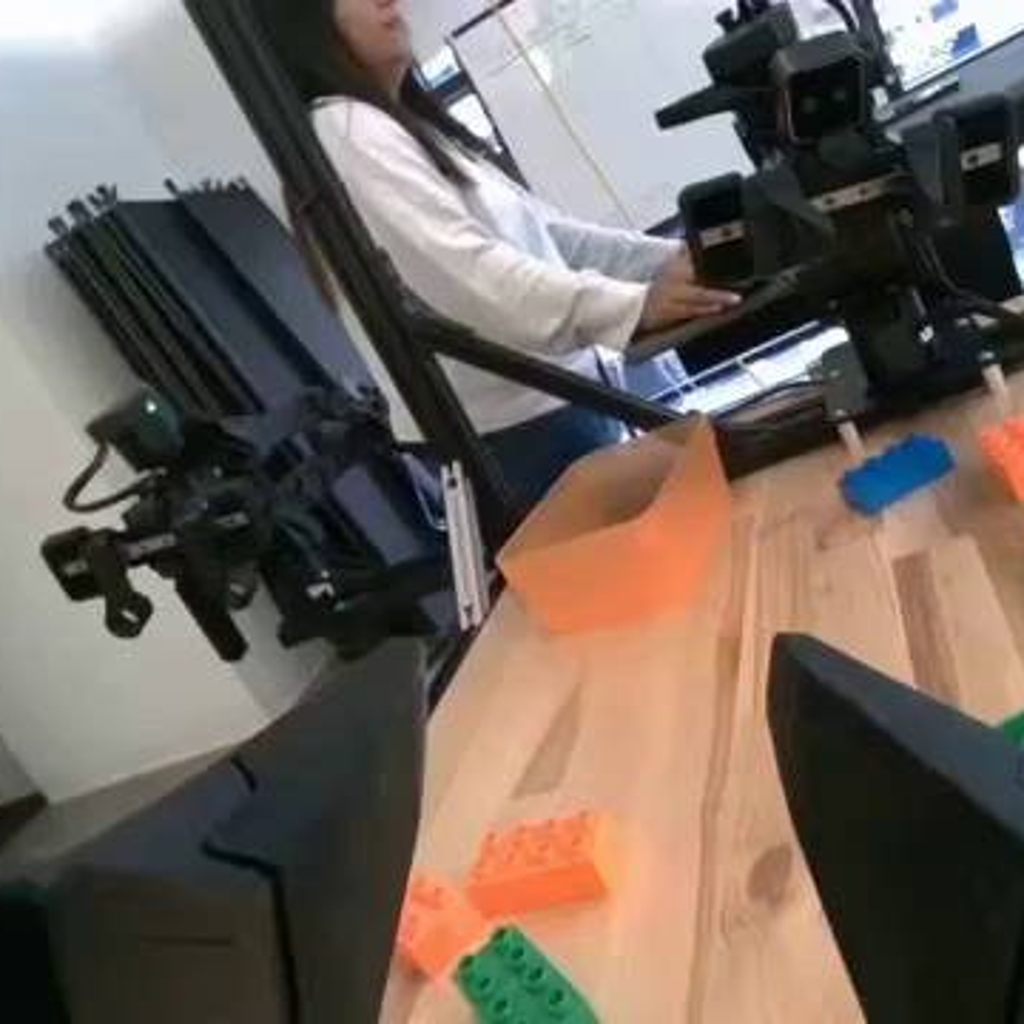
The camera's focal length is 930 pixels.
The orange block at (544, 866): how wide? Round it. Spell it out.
Three centimetres
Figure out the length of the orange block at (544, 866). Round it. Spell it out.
Seven centimetres
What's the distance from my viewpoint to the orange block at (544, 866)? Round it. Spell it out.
Thirty-nine centimetres
